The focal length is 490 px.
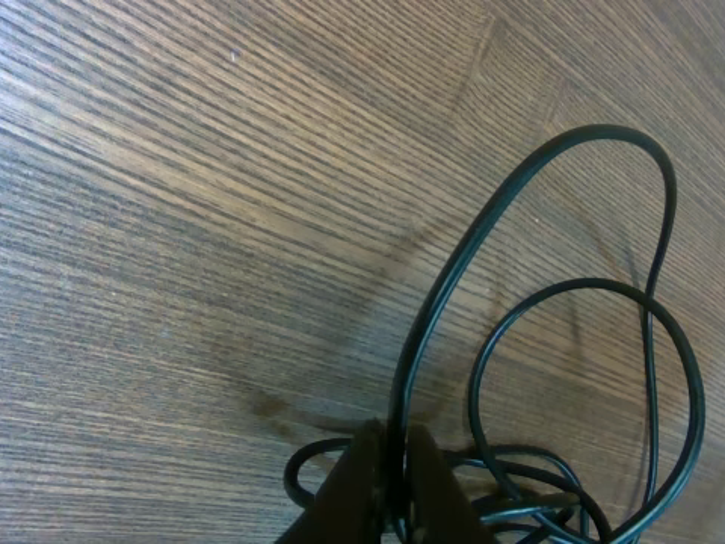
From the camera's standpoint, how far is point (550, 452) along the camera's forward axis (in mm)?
193

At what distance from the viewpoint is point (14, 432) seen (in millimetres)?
114

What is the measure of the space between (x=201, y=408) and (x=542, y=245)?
0.419 ft

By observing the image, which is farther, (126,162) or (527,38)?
(527,38)

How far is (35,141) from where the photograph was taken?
11.0 centimetres

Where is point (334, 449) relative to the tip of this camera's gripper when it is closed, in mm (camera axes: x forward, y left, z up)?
(54, 15, -19)

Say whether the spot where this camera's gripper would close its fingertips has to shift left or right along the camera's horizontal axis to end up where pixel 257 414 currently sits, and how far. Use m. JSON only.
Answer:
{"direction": "left", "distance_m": 0.035}

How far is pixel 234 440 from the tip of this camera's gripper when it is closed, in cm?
5.9

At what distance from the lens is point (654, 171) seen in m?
0.20

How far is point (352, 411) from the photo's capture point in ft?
0.49

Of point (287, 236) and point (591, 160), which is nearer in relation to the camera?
point (287, 236)

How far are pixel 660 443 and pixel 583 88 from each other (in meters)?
0.17

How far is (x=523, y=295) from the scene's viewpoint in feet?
0.58

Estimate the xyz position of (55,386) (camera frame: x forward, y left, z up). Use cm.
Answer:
(11.7, 7.0, -2.6)

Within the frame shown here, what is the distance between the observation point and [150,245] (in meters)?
0.12

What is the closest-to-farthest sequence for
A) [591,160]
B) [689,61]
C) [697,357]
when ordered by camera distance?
[591,160] < [689,61] < [697,357]

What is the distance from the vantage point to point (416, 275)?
15.6 cm

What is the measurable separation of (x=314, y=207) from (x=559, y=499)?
0.15 metres

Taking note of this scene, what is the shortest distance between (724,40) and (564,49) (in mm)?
109

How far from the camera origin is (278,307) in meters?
0.14

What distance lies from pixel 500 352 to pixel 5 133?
0.15 meters

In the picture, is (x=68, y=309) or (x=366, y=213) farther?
(x=366, y=213)

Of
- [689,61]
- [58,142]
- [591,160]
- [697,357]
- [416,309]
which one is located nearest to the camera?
[58,142]

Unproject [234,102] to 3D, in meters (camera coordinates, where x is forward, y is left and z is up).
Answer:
(0.127, 0.032, 0.043)

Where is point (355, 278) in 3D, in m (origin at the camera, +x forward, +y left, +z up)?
(0.147, 0.002, -0.002)

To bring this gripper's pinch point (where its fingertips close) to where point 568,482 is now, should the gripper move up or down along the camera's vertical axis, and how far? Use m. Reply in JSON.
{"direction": "down", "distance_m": 0.053}

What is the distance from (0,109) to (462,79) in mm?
121
